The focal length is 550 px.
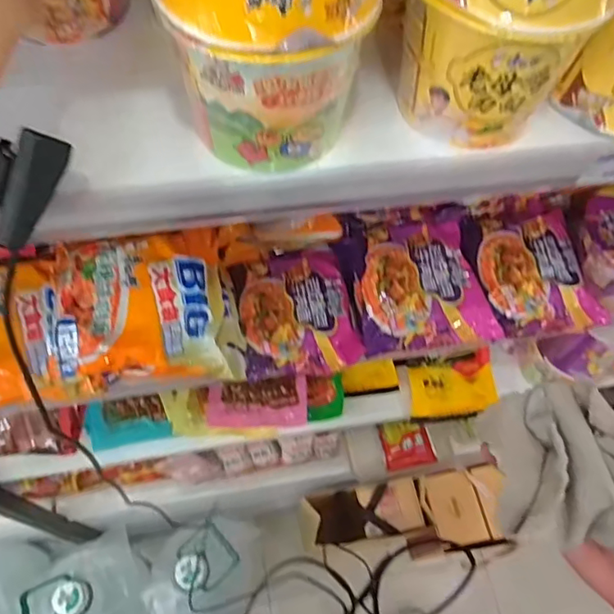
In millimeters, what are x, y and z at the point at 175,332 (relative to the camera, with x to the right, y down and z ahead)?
(-126, 24, 527)

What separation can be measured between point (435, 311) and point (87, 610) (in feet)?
3.037

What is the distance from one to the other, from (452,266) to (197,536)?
79.3cm

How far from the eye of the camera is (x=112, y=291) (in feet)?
1.772

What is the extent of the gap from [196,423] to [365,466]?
1.574ft

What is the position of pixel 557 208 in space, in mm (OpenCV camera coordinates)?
(317, -124, 689)

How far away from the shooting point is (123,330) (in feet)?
1.726

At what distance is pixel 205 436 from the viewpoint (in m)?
0.866

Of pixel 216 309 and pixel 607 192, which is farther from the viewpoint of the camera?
pixel 607 192

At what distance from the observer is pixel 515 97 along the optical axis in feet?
1.181

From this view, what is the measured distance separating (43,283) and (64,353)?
0.103 metres

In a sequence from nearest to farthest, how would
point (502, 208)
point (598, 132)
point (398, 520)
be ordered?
point (598, 132)
point (502, 208)
point (398, 520)

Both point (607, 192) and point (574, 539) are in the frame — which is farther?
point (607, 192)

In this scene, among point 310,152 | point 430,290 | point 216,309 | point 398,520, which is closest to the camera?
point 310,152

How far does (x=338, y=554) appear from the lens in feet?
3.533

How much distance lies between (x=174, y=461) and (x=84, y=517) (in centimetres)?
27.9

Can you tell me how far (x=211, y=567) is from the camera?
3.592 ft

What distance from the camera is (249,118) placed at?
1.115ft

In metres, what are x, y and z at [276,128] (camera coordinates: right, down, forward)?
(-0.019, -0.114, 0.347)

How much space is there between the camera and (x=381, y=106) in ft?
1.396

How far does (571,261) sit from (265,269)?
36.0 cm

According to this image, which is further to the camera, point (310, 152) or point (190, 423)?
point (190, 423)

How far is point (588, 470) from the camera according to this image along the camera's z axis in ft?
1.290
